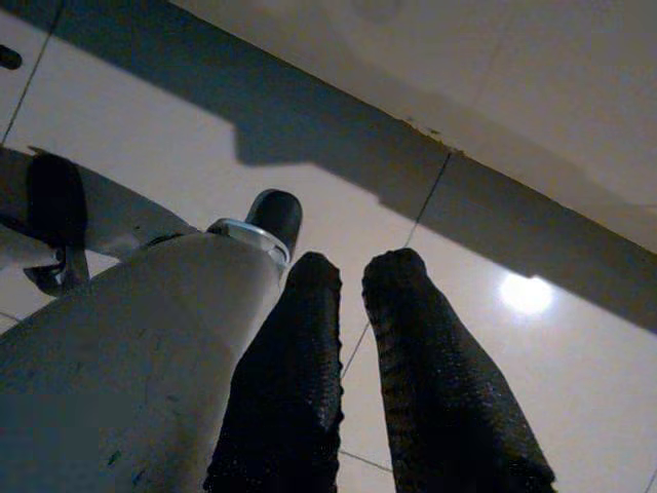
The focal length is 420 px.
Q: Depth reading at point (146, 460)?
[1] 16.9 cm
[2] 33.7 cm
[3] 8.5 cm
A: [3] 8.5 cm
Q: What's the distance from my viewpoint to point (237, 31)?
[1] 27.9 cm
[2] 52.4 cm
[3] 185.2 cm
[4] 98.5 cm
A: [2] 52.4 cm
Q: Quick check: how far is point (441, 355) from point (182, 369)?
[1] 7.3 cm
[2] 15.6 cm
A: [1] 7.3 cm
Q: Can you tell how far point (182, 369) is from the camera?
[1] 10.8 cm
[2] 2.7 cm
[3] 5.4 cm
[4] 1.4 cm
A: [1] 10.8 cm
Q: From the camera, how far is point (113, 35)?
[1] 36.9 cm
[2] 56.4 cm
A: [2] 56.4 cm
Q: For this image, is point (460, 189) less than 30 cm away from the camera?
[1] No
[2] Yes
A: [1] No
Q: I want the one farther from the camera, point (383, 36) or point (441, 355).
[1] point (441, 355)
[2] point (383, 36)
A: [2] point (383, 36)
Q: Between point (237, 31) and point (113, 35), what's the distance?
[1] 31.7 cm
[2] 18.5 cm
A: [2] 18.5 cm
